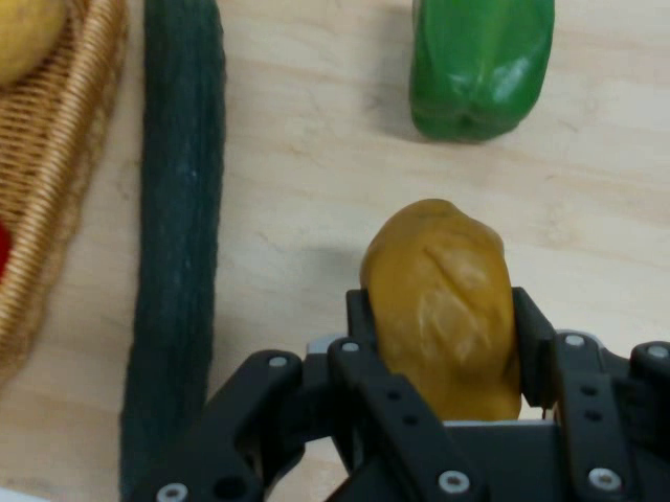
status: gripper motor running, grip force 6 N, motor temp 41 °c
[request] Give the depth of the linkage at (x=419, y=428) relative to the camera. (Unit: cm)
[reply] 10.6 cm.
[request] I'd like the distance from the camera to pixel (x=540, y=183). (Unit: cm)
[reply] 32.1 cm.
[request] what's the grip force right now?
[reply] the grip force is 6 N.
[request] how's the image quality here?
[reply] it's evenly lit and clear enough to make things out, though a bit soft.
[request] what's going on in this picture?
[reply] a black gripper is holding a lumpy yellow-brown item over a light wooden surface, with a green bell pepper, a long dark green cucumber-like item and part of a wicker basket nearby.
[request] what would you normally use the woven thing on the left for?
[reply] it's normally used for holding or carrying things like fruit and veg.
